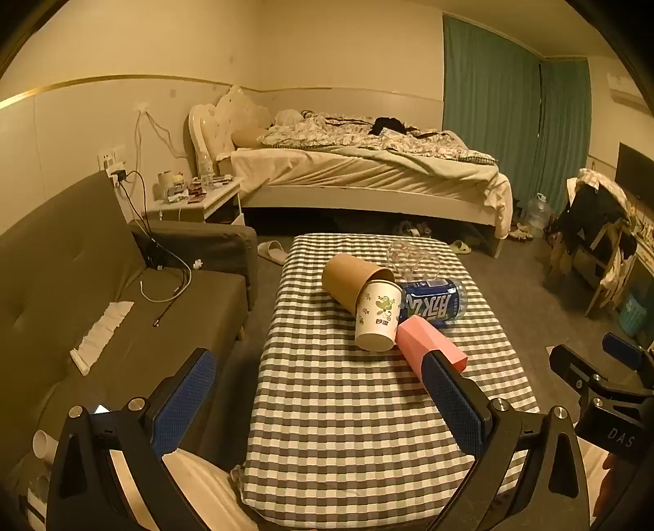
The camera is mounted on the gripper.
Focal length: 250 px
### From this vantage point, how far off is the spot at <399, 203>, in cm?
around 138.4 centimetres

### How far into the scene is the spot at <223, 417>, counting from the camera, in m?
around 0.687 metres

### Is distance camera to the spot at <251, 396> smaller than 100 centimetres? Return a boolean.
true

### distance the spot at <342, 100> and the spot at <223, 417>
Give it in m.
around 2.893 metres

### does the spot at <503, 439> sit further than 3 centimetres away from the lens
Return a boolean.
true

